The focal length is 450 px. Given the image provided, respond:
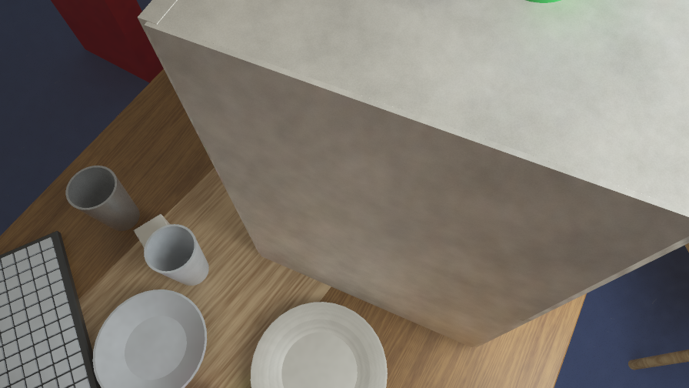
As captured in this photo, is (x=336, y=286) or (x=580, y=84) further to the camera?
(x=336, y=286)

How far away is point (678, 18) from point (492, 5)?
118mm

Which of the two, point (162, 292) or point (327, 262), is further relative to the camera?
point (162, 292)

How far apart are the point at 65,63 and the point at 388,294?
6.210 ft

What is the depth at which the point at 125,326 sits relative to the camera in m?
0.65

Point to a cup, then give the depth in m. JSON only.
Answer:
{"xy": [175, 253], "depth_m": 0.668}

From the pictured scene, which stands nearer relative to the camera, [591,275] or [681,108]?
[681,108]

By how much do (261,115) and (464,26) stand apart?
148 mm

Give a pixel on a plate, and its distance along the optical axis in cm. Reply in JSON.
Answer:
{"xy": [151, 342], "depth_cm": 64.0}

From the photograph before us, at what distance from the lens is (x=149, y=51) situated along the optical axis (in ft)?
5.65

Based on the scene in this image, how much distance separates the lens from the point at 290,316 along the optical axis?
2.113ft

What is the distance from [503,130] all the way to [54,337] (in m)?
0.67

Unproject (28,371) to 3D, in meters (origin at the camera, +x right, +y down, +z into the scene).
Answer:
(-0.428, 0.240, 0.611)

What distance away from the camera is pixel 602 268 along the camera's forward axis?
0.31 m

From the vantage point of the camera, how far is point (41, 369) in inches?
24.22

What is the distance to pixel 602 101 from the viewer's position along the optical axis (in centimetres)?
26.0

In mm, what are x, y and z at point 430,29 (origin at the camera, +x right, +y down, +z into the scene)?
(54, -103, 284)

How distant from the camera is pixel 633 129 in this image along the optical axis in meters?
0.25

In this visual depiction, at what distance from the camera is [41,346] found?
24.62 inches
